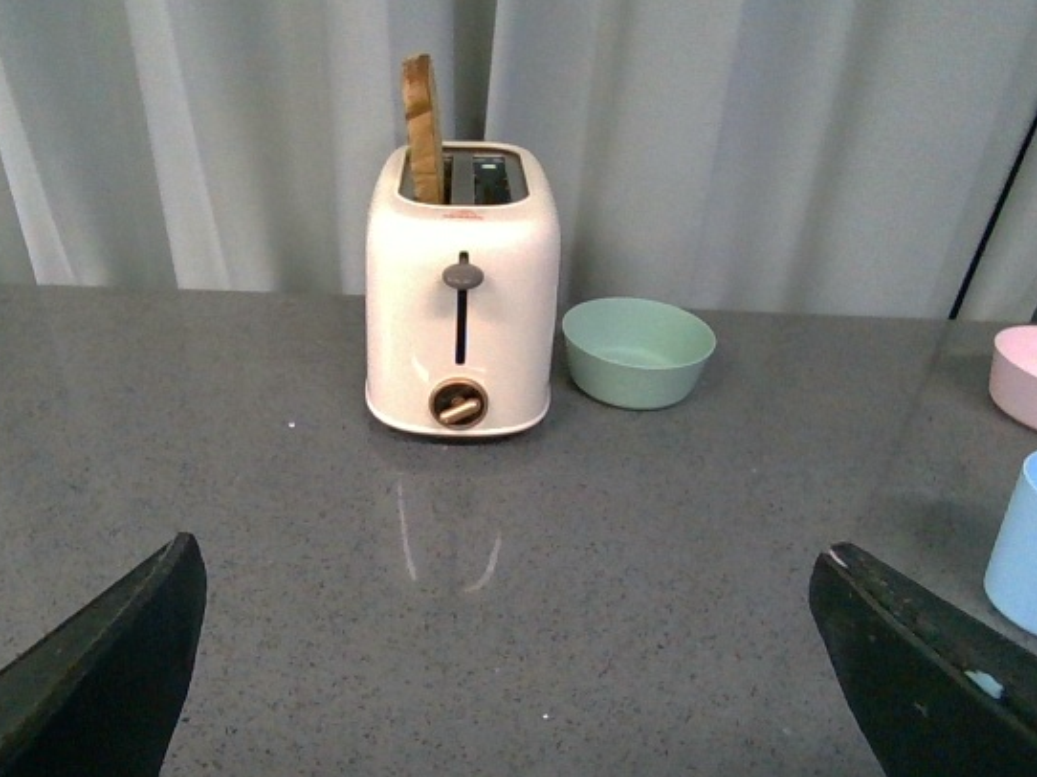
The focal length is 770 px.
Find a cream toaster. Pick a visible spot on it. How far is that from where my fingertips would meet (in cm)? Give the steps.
Where the fingertips would meet: at (500, 566), depth ≈ 10.2 cm
Cream toaster: at (462, 270), depth ≈ 45.2 cm
Forward = object depth − fingertip depth = 45.2 − 10.2 = 35.0 cm
Right of the fingertips ≈ 0.8 cm
Down from the fingertips ≈ -10.1 cm
Straight-line distance = √(forward² + right² + down²) = √(35.0² + 0.8² + (-10.1)²) = 36.4 cm
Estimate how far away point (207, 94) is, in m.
0.659
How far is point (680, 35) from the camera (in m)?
0.620
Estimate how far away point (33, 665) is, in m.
0.074
